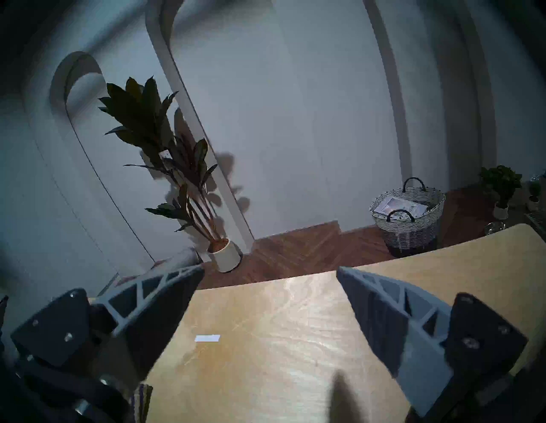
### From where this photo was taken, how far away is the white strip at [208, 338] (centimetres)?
29.4 centimetres.

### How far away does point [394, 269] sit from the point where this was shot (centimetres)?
28.3 centimetres.

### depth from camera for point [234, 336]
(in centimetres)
28.4 centimetres.

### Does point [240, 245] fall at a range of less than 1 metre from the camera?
No.

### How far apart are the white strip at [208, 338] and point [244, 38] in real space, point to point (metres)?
1.665 metres.

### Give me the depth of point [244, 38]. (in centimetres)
125.8 centimetres.

